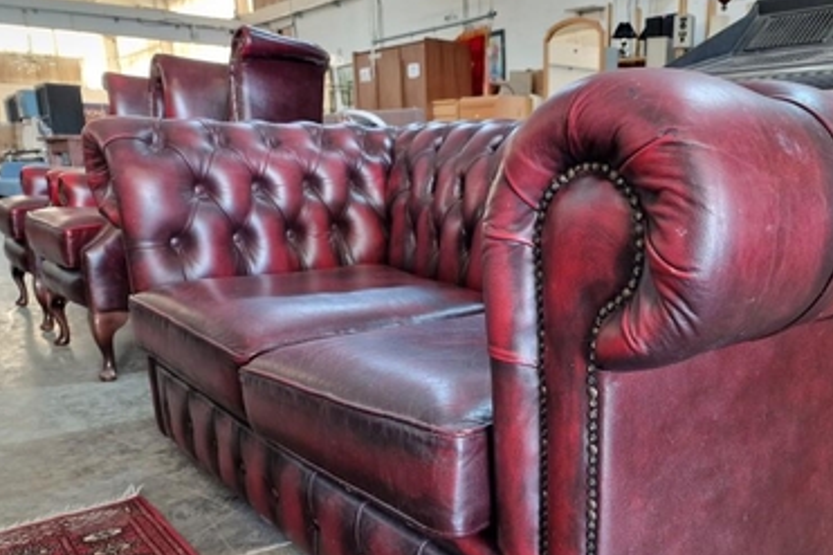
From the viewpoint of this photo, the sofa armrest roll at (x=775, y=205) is 102 centimeters away.
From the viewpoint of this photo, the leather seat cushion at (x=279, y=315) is 185 centimeters away.
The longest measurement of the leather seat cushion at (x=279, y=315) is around 71 centimeters.
